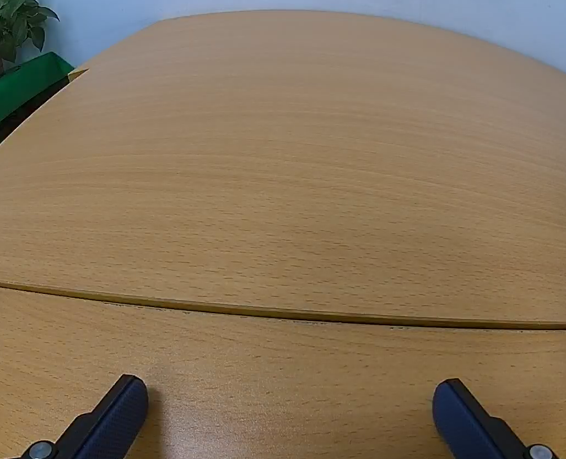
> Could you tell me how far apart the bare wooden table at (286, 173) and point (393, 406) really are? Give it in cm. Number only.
13
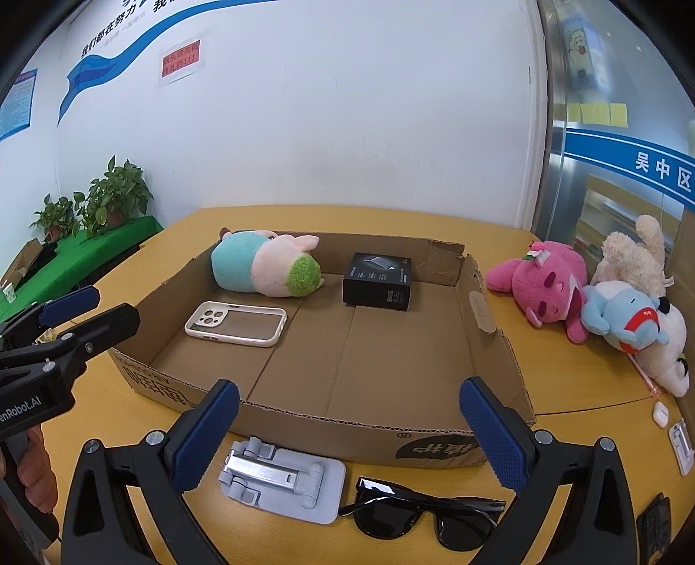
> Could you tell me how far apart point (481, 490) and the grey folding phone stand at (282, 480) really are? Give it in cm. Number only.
18
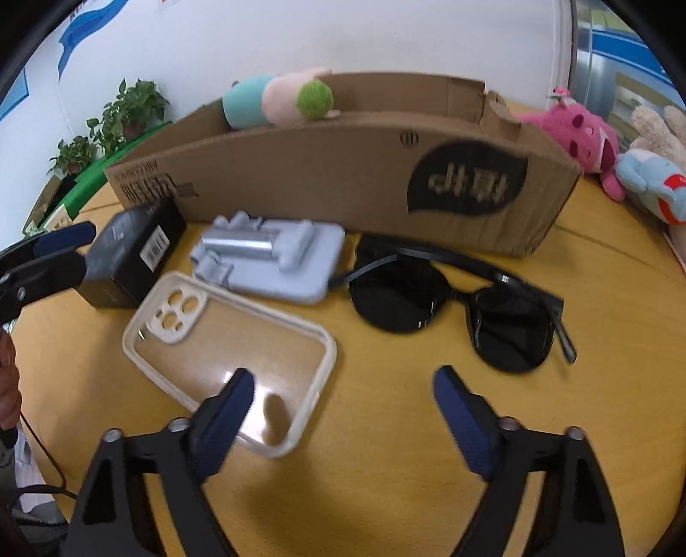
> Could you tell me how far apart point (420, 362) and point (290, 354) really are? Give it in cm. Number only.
7
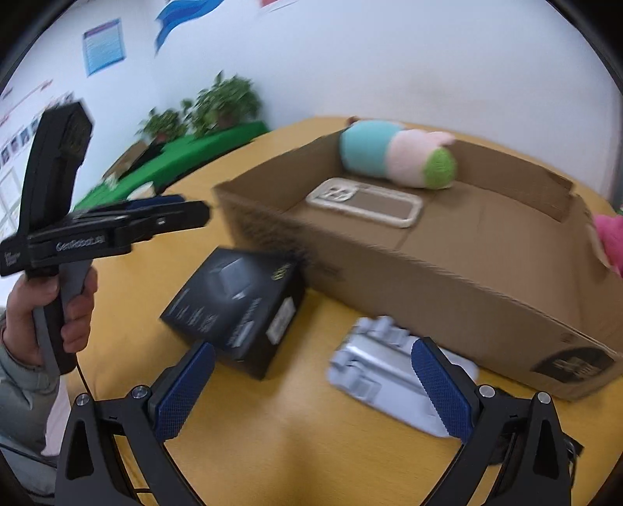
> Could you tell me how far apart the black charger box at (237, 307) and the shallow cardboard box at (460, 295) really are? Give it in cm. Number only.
15
